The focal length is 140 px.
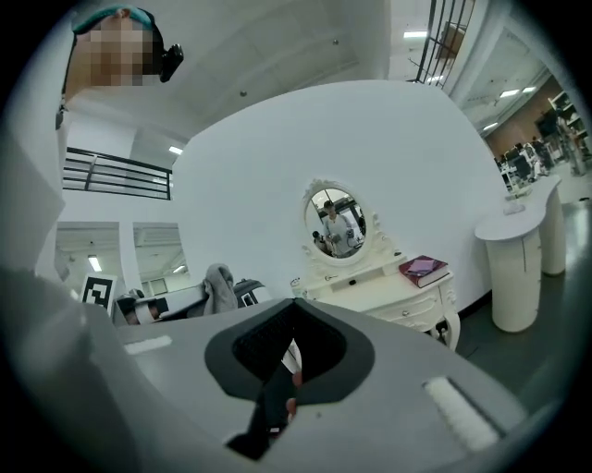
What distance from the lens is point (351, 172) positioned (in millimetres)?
1026

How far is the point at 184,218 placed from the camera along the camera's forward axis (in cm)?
191.2

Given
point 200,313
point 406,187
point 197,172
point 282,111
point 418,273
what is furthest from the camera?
point 197,172

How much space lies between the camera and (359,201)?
986 mm

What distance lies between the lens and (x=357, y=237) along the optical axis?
105.0cm

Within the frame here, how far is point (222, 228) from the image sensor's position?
1526 millimetres

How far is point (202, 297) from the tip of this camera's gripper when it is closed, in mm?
156

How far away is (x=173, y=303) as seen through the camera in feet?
0.462

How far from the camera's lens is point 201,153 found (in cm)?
179.5

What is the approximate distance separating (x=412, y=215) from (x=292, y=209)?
95.7 centimetres

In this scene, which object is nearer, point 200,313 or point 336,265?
point 200,313

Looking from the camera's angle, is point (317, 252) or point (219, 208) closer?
point (317, 252)

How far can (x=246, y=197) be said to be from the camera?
1.387 meters

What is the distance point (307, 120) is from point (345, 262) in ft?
4.505

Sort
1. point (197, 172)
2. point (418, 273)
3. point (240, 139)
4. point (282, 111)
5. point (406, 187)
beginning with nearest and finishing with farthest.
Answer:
point (418, 273) < point (406, 187) < point (282, 111) < point (240, 139) < point (197, 172)

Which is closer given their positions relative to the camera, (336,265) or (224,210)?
(336,265)

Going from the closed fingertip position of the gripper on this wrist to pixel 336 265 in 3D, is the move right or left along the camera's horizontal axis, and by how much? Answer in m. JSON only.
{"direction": "right", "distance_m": 0.322}

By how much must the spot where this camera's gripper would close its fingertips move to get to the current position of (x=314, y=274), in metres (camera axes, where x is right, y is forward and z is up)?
(0.154, 0.996, -0.300)

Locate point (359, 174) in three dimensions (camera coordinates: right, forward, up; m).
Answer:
(0.501, 1.005, 0.455)

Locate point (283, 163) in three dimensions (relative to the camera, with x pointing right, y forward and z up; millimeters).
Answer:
(-117, 1241, 639)

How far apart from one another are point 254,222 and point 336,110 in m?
1.364

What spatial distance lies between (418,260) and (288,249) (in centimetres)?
95.8

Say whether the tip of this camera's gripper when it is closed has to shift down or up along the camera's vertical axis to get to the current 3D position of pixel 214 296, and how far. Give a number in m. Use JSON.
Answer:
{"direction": "down", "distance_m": 0.044}

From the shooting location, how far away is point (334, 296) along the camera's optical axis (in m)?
0.927

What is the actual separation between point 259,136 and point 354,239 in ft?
4.798

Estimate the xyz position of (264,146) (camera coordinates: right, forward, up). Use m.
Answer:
(-0.337, 1.329, 0.903)

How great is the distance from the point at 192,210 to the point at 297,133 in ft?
5.868
